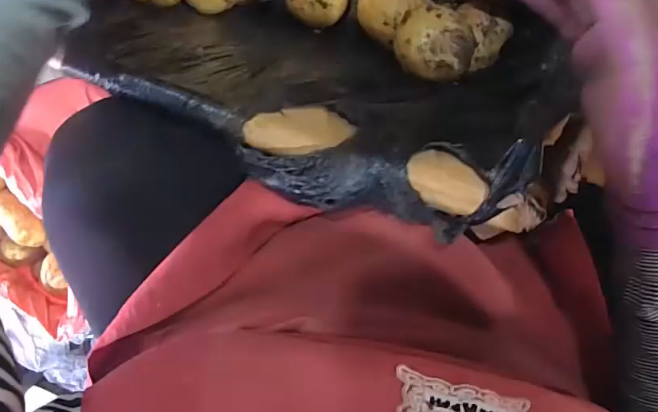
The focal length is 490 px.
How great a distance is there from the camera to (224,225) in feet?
1.01

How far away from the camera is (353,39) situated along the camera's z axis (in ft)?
1.97

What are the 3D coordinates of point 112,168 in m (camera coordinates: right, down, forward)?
(-0.149, -0.027, 0.316)

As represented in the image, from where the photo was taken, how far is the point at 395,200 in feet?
1.04

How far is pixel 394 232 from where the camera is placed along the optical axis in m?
0.36

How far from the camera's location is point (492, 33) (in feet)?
1.69

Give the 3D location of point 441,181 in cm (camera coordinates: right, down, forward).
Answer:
(7.4, -1.6, 31.6)

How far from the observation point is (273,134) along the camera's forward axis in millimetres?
309

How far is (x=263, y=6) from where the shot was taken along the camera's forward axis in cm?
62.4

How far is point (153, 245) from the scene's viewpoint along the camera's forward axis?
1.080ft

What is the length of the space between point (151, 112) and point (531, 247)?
32.3cm

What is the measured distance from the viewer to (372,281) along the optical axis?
33.3 cm

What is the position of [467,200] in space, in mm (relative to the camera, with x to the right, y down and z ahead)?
(94, -4, 321)
